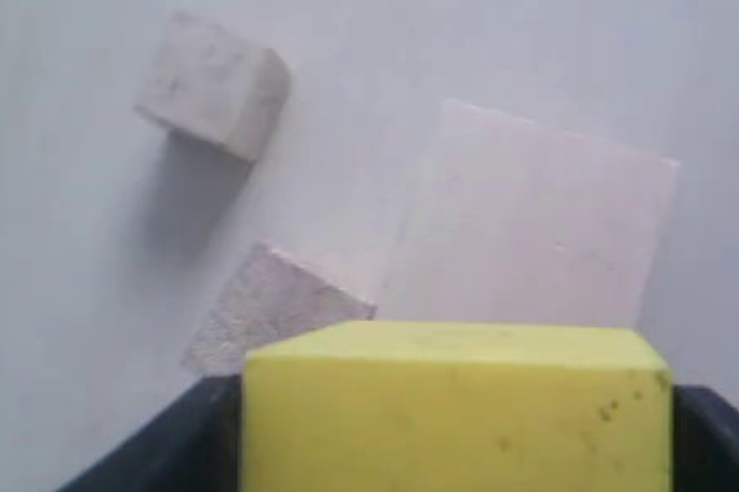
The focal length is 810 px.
Since the yellow cube at (455,486) won't move, the smaller cube at (216,87) must go to the right in the image to meet it.
Vertical direction in the photo, the smaller cube at (216,87) to the yellow cube at (455,486): down.
Pushing the smaller cube at (216,87) to the yellow cube at (455,486) moves it, in depth from the camera, closer
